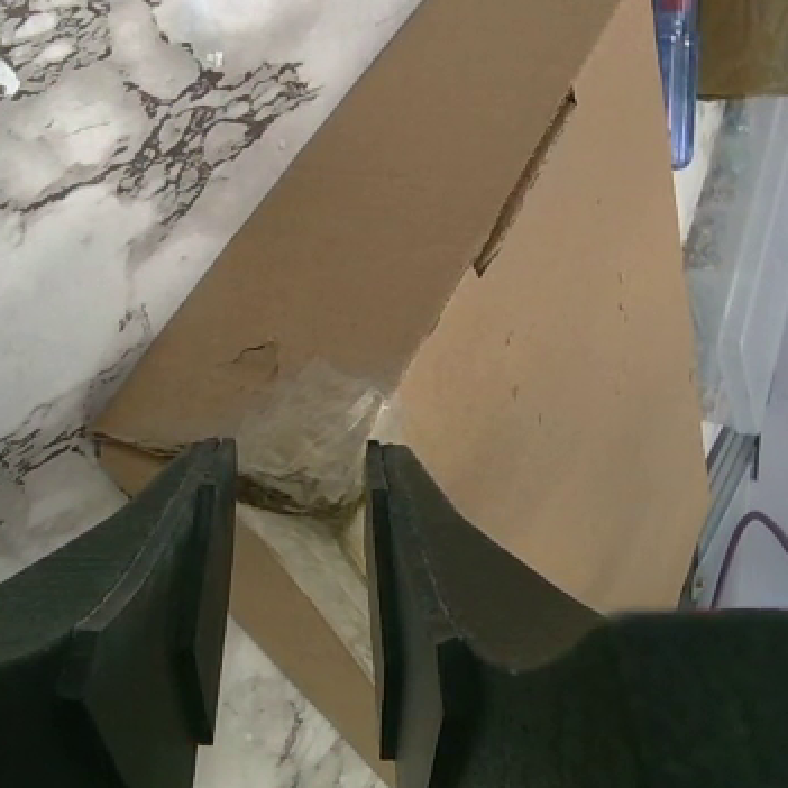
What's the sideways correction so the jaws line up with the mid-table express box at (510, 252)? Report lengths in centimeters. Right: 4.3 cm
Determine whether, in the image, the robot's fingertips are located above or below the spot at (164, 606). Above
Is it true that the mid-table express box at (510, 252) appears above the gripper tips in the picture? Yes
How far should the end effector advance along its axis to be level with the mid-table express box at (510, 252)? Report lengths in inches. 2.1 in
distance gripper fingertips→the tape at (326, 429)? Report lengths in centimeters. 0.9 cm
